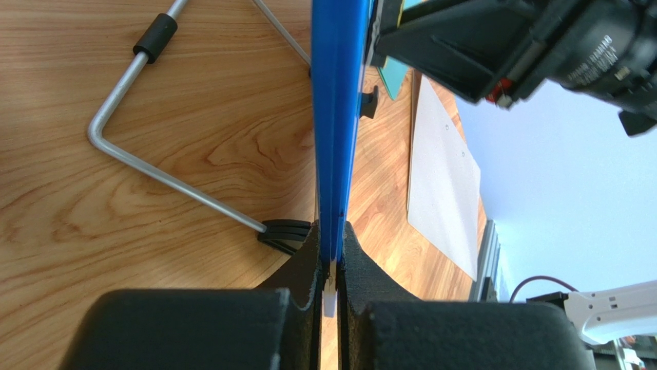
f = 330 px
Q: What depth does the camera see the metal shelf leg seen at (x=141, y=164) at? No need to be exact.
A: 15cm
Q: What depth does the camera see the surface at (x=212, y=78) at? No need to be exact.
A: 20cm
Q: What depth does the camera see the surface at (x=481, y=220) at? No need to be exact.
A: 72cm
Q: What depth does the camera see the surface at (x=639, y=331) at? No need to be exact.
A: 42cm
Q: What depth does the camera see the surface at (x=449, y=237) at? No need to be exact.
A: 52cm
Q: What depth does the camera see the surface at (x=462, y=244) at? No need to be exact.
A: 57cm
